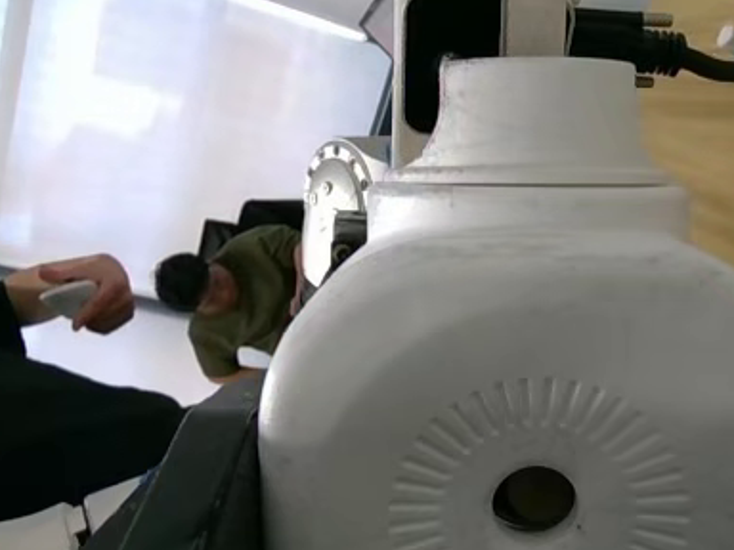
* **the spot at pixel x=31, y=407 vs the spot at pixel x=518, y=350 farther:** The spot at pixel x=31, y=407
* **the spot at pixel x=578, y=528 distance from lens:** 3 inches
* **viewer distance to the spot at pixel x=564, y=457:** 3 inches
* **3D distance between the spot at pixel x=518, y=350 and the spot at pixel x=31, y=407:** 38 inches
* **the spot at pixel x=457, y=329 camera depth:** 3 inches
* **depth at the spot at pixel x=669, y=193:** 3 inches
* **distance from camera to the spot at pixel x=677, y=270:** 3 inches
